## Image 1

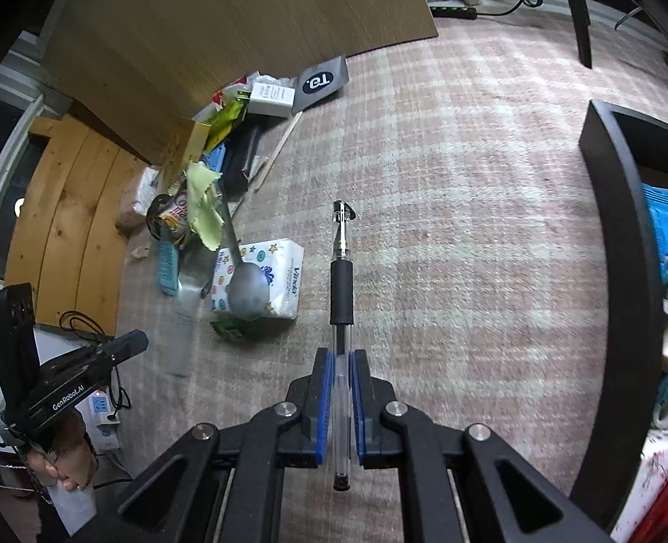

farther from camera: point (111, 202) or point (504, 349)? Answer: point (111, 202)
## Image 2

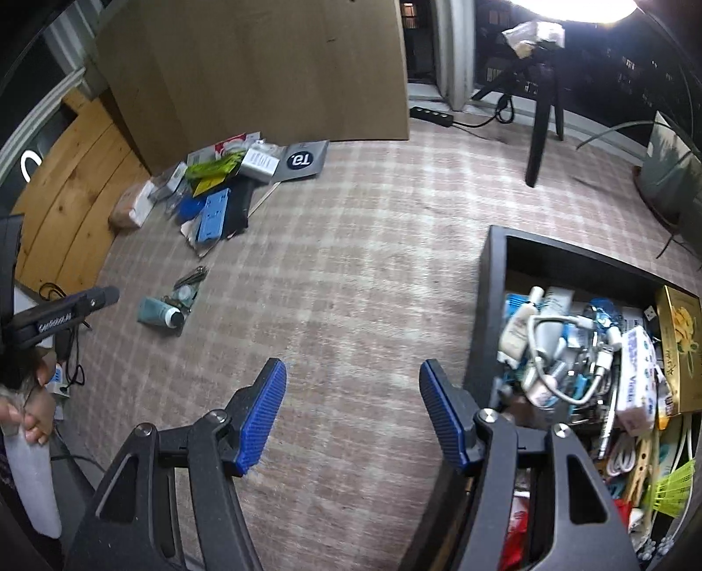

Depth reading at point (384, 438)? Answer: ~0.183 m
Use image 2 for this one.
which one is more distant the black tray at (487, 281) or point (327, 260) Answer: point (327, 260)
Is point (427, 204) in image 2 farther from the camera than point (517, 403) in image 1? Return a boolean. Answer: true
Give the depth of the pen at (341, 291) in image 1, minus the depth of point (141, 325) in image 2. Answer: -0.158 m
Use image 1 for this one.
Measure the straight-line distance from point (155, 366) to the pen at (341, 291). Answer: ~0.331 m
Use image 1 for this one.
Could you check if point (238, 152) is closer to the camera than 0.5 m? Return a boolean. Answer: true
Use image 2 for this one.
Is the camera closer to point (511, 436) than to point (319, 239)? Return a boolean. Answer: true
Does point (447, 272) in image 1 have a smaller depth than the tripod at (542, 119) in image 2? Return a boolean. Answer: true
